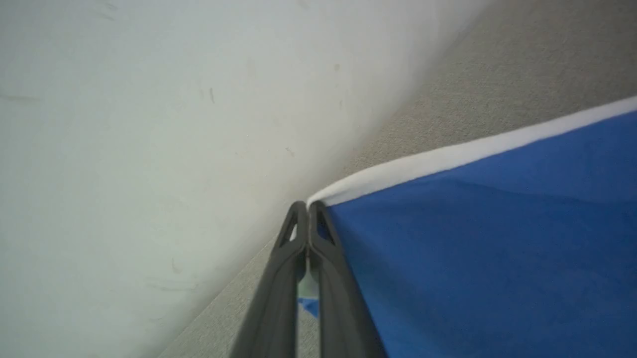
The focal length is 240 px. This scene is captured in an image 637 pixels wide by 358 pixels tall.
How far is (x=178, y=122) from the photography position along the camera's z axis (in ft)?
0.850

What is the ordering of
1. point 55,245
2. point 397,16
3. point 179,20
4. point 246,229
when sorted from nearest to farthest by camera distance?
1. point 179,20
2. point 55,245
3. point 397,16
4. point 246,229

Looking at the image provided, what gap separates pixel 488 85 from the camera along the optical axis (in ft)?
0.901

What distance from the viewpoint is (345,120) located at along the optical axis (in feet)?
1.244

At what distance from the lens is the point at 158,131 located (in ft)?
0.832

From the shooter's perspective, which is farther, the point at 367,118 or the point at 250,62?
the point at 367,118

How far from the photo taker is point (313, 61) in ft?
0.995

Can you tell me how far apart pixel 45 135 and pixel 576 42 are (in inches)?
21.32

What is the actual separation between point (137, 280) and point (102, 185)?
0.161m

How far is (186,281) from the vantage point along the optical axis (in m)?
0.379

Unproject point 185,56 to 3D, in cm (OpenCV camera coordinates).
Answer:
(-12.7, -11.3, 23.3)

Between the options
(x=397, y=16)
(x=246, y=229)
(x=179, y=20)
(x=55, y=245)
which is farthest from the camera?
(x=246, y=229)

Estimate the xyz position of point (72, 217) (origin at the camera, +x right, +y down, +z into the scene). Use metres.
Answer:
(-0.261, 0.047, 0.250)

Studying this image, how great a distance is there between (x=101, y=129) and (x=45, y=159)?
0.186 ft

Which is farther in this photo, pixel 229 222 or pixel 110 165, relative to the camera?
pixel 229 222

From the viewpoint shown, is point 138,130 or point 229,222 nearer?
point 138,130

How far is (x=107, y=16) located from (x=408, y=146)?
12.12 inches

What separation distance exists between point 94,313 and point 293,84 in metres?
0.415

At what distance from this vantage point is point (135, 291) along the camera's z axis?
1.113 feet

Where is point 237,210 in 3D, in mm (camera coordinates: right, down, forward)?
(-117, 56, 360)

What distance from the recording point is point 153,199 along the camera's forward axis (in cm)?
28.8

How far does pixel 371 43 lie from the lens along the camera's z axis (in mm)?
332

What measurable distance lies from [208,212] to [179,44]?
0.208 metres
